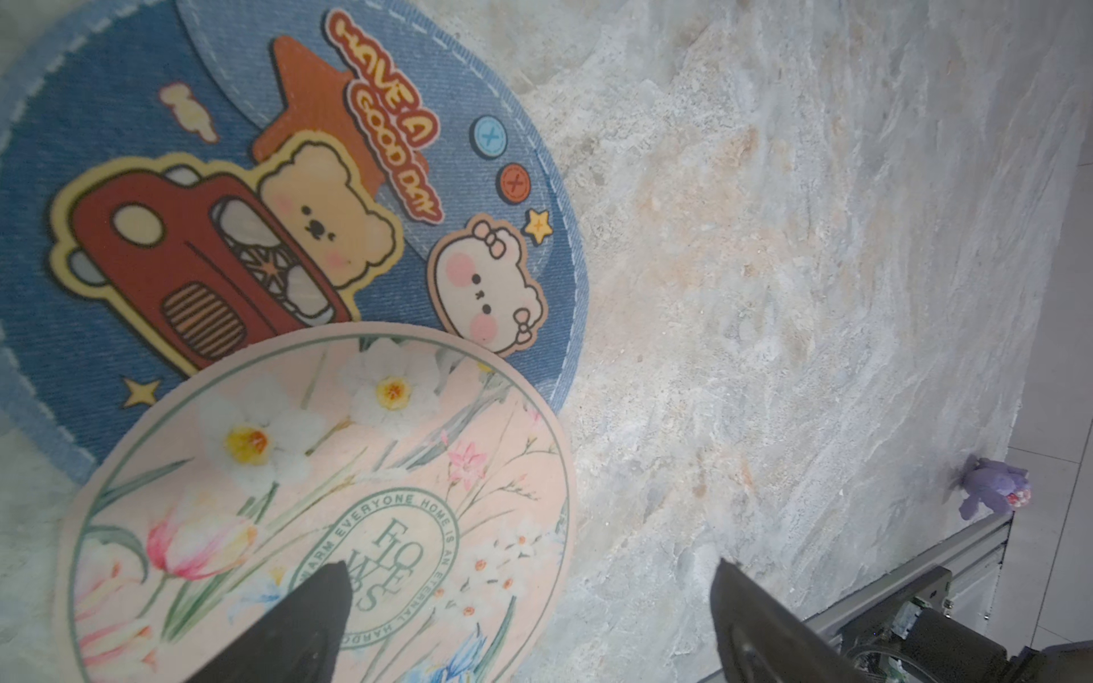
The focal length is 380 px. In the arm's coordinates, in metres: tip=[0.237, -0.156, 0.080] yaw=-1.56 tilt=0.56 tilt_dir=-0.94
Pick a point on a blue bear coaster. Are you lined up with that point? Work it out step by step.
Blue bear coaster: pixel (296, 176)
Spot straight below the gripper: (458, 458)
Error right in the image ≈ -0.048 m
Error up in the image ≈ 0.097 m
Image right, in the arm's axes = (cos(yaw), sin(yaw)) = (cos(-1.56), sin(-1.56)) = (0.011, -1.000)
Image up, in the arm's axes = (-sin(yaw), cos(yaw)) = (1.000, 0.011)
Move = error right * image right + error up * image up = -0.048 * (0.011, -1.000) + 0.097 * (1.000, 0.011) = (0.096, 0.049) m
Goal = tip + move = (0.237, -0.156) + (0.096, 0.049) = (0.333, -0.107) m
Length of the move = sqrt(0.096^2 + 0.049^2) = 0.108 m
Lined up (within 0.02 m)? 0.108 >= 0.02, so no
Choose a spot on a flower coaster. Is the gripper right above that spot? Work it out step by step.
Flower coaster: pixel (331, 503)
Spot straight below the gripper: (458, 458)
Error right in the image ≈ -0.046 m
Error up in the image ≈ -0.007 m
Image right, in the arm's axes = (cos(yaw), sin(yaw)) = (cos(-1.56), sin(-1.56)) = (0.011, -1.000)
Image up, in the arm's axes = (-sin(yaw), cos(yaw)) = (1.000, 0.011)
Move = error right * image right + error up * image up = -0.046 * (0.011, -1.000) + (-0.007) * (1.000, 0.011) = (-0.008, 0.046) m
Goal = tip + move = (0.237, -0.156) + (-0.008, 0.046) = (0.229, -0.110) m
Length of the move = sqrt((-0.008)^2 + 0.046^2) = 0.047 m
Lined up (within 0.02 m)? 0.047 >= 0.02, so no
